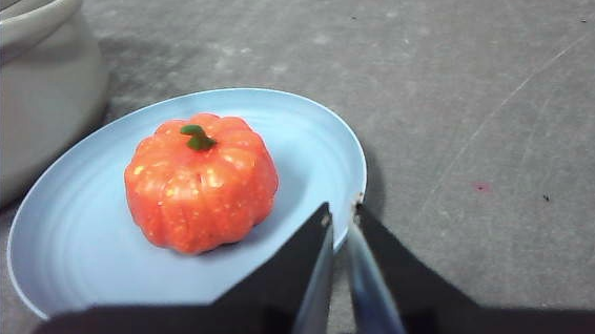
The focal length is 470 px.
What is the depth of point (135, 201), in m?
0.24
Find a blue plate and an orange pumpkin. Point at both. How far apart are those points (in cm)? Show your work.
Blue plate: at (79, 254), depth ~ 26.6 cm
Orange pumpkin: at (201, 179), depth ~ 23.6 cm
Offset in the image plane ~ 8.9 cm
Depth offset = 26.6 - 23.6 = 3.0 cm
Straight-line distance = sqrt(offset in the image plane**2 + depth offset**2) = sqrt(8.9**2 + 3.0**2) = 9.4 cm
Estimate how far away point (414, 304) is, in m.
0.08
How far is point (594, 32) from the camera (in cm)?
43.5
